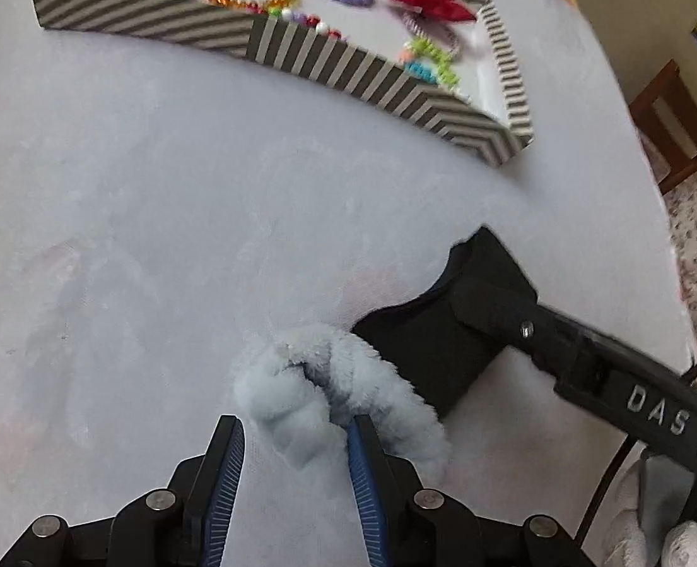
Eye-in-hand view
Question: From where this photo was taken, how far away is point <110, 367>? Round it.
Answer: Approximately 0.13 m.

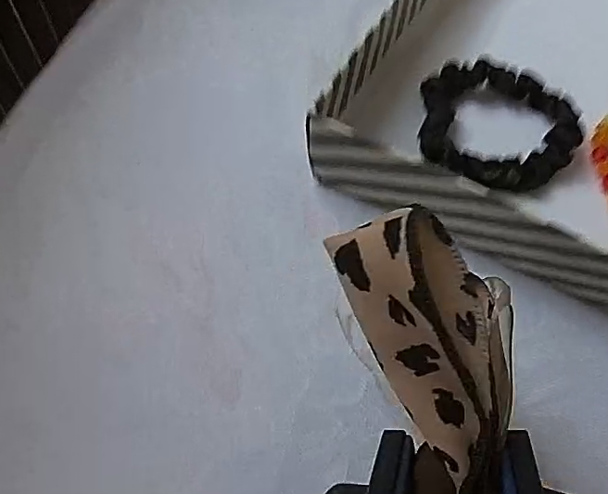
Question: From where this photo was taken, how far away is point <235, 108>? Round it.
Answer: Approximately 0.23 m.

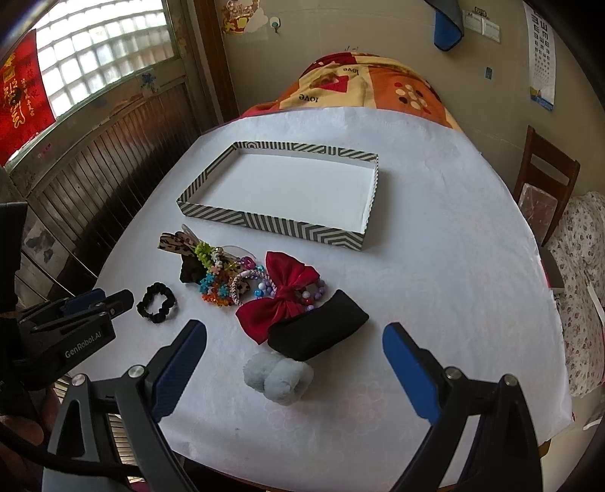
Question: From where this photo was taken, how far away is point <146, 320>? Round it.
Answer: Approximately 0.28 m.

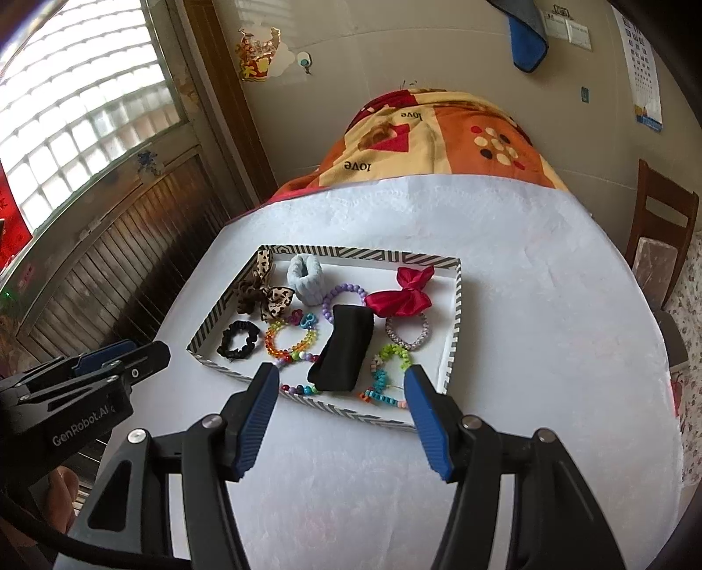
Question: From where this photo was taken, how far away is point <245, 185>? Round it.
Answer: Approximately 0.77 m.

